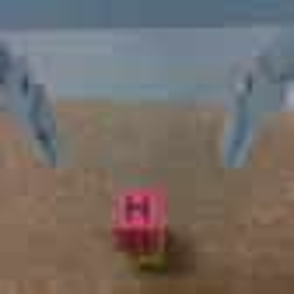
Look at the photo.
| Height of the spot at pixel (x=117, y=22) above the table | 85 millimeters |
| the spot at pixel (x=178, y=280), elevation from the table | 0 millimeters |
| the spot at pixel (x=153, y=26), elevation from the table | 82 millimeters |
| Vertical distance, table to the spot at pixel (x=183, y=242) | 0 millimeters |
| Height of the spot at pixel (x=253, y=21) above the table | 88 millimeters |
